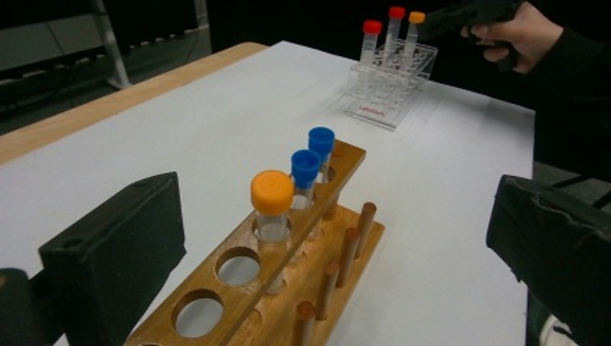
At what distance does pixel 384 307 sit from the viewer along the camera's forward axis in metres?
0.24

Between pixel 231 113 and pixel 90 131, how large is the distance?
0.577 feet

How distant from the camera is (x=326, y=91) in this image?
0.51 m

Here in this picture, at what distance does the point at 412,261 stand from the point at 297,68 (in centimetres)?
42.2

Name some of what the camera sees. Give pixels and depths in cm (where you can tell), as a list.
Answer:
- orange screw cap (271, 206): 14.8 cm
- rack (288, 274)

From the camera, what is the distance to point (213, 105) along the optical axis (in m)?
0.46

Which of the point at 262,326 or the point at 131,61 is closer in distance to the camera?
the point at 262,326

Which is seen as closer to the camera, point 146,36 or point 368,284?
point 368,284

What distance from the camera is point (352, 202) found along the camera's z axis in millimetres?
323

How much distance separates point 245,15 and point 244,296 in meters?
1.41

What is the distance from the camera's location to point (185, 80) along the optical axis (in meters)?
0.55

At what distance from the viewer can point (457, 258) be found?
278mm

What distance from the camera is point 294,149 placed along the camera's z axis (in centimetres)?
38.7

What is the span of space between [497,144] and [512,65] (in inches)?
4.85

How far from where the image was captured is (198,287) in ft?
0.49

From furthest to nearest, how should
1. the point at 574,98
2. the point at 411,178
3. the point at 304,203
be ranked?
the point at 574,98 > the point at 411,178 > the point at 304,203

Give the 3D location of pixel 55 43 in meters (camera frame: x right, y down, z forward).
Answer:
(-1.147, -0.595, 1.425)

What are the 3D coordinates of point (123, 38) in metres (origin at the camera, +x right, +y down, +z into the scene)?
(-1.212, -0.901, 2.065)
